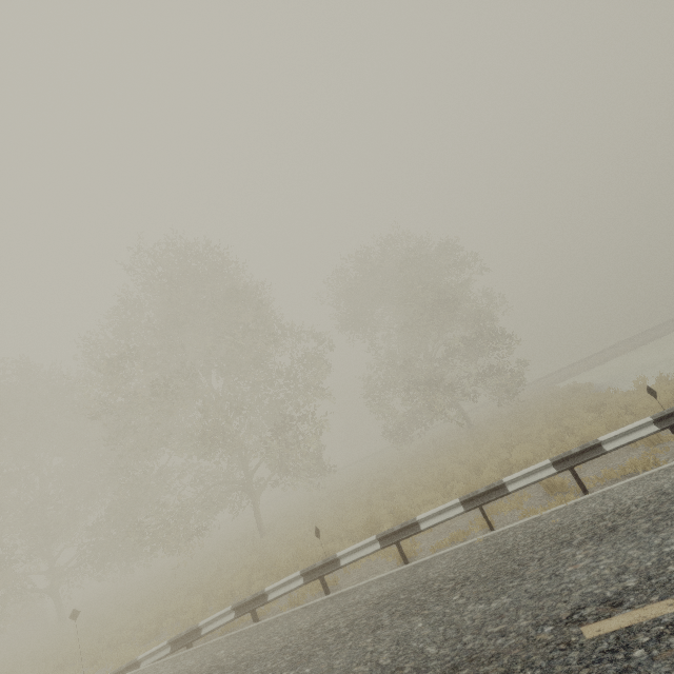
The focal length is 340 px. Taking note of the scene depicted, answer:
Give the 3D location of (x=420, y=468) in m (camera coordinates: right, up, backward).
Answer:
(4.88, -7.65, -19.66)

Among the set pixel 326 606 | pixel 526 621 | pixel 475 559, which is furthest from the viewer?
pixel 326 606

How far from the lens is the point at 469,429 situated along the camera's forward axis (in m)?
25.0

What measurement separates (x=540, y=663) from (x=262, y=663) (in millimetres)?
4620

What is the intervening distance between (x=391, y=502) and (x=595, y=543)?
33.5ft

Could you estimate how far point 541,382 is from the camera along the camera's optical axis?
34.0 metres

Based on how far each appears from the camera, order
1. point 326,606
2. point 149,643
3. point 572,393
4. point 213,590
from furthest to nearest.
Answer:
point 572,393 → point 213,590 → point 149,643 → point 326,606

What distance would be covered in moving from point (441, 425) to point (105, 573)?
31328 millimetres

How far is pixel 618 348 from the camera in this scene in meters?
33.6

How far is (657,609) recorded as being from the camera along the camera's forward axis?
324 cm

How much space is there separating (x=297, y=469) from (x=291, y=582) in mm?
14370

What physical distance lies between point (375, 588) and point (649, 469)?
5.82 m

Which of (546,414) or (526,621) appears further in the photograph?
(546,414)

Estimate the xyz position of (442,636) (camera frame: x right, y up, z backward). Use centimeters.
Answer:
(134, -379, -426)

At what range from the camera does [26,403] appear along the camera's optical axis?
67.5 ft

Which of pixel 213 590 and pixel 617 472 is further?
pixel 213 590

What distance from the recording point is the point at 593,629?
3.35m

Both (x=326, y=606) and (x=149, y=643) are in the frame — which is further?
(x=149, y=643)

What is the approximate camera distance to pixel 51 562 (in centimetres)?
2156

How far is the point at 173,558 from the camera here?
29688 mm

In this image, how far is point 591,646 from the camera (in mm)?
3186

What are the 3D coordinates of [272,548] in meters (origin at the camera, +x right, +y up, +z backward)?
(-3.01, -9.81, -15.66)

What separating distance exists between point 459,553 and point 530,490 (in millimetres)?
3321
